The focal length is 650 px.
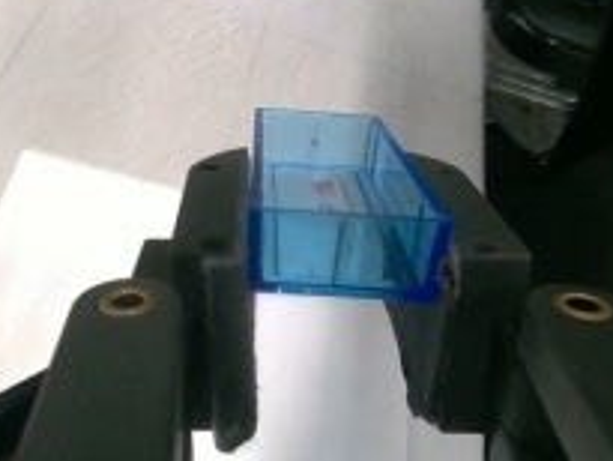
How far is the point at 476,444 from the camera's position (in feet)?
0.691

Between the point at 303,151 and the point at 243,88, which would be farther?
the point at 243,88

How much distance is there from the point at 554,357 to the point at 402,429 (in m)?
0.147

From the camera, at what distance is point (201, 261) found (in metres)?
0.082

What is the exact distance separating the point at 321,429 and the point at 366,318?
45 mm

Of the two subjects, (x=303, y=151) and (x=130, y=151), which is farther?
(x=130, y=151)

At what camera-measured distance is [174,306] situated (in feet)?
0.249

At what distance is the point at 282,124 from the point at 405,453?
121 millimetres

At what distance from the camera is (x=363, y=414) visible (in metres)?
0.208

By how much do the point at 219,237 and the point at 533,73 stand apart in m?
0.885

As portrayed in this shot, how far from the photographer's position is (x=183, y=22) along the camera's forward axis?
29.1 cm

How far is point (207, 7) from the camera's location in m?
0.301

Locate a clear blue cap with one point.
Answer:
(336, 205)

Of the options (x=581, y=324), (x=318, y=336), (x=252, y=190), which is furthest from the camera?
(x=318, y=336)

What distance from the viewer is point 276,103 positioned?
27.8 cm

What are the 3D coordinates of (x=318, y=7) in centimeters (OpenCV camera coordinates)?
(0.5, -10.8, 32.2)

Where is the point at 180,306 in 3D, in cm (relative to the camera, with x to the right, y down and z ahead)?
(-1.5, 0.9, 7.6)

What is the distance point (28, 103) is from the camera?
0.244 metres
